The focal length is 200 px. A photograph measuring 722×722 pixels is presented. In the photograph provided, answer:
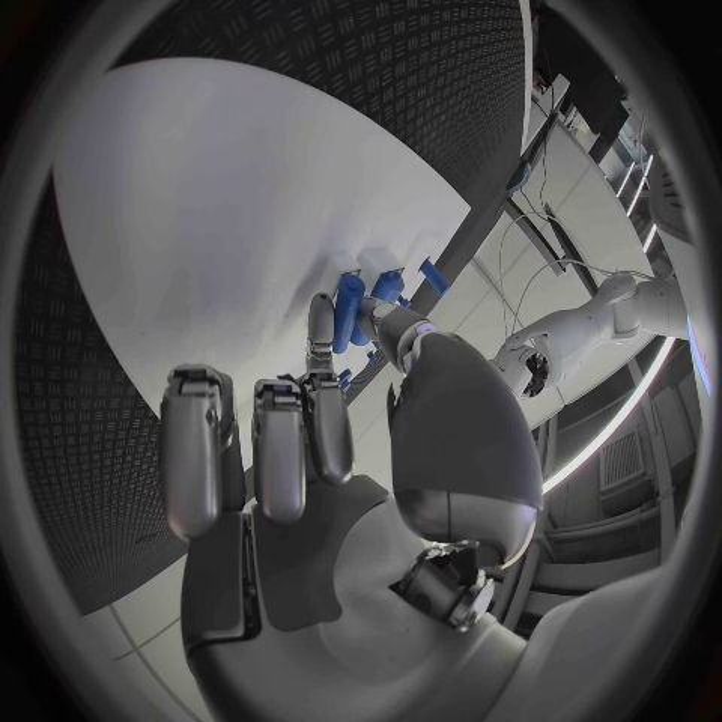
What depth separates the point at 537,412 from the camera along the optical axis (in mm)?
1124

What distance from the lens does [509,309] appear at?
48.34 inches

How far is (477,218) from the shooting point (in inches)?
15.06

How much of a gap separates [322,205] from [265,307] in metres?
0.051

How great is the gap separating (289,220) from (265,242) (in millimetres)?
13

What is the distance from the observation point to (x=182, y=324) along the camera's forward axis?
0.210 ft

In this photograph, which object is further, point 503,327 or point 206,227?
point 503,327

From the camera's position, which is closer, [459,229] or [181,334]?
[181,334]

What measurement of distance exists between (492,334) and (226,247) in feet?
5.546

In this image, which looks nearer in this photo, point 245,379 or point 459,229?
point 245,379

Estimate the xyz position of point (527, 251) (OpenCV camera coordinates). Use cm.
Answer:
(119.5, -60.0, 104.9)

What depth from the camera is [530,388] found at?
26.9 cm

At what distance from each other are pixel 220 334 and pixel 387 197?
115 millimetres

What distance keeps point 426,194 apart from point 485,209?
392 millimetres

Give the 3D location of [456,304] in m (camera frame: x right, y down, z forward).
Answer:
(0.776, -0.337, 1.448)

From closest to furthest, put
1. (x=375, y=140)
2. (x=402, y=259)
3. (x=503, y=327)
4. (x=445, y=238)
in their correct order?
(x=375, y=140)
(x=402, y=259)
(x=445, y=238)
(x=503, y=327)

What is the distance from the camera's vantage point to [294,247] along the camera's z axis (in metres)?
0.088

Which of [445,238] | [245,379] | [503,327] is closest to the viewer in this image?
[245,379]

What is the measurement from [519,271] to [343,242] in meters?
1.603

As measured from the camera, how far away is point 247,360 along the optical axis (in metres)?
0.116

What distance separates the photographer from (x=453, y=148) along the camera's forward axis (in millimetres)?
121

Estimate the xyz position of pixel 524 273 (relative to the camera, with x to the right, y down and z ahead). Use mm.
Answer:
(1190, -488, 1103)

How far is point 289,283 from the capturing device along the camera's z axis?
4.06 inches
